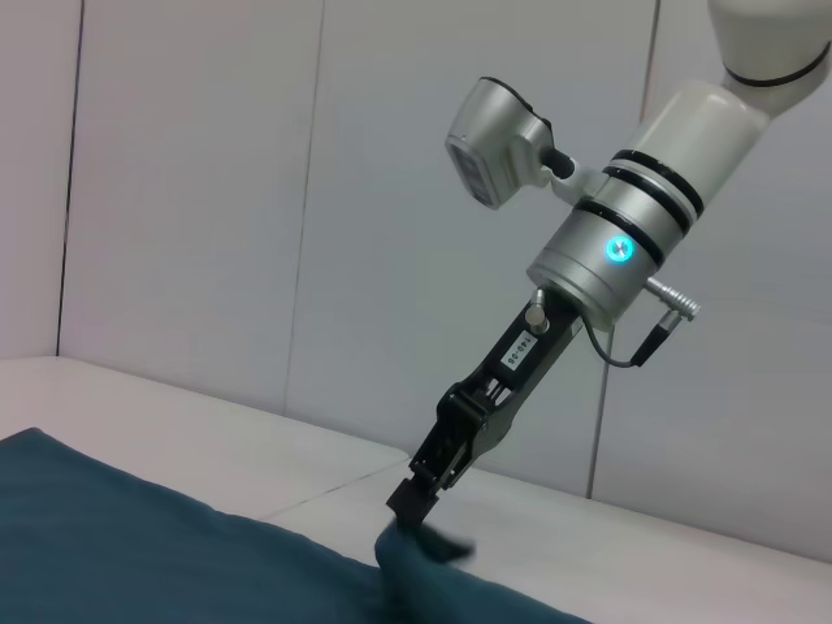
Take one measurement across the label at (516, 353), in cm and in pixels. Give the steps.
Actual size ≈ 2.5 cm
Endpoints: (507, 366), (531, 334)
Size in pixels = sqrt((531 - 507)^2 + (366 - 334)^2) = 40 px
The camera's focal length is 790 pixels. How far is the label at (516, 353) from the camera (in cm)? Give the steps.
Distance from the camera = focal length * actual size / size in pixels = 790 * 2.5 / 40 = 49.4 cm
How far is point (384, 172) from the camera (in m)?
0.907
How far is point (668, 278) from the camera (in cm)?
76.6
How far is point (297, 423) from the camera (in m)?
0.956
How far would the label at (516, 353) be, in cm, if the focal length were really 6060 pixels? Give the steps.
Distance from the camera = focal length * actual size / size in pixels = 6060 * 2.5 / 40 = 378.8 cm
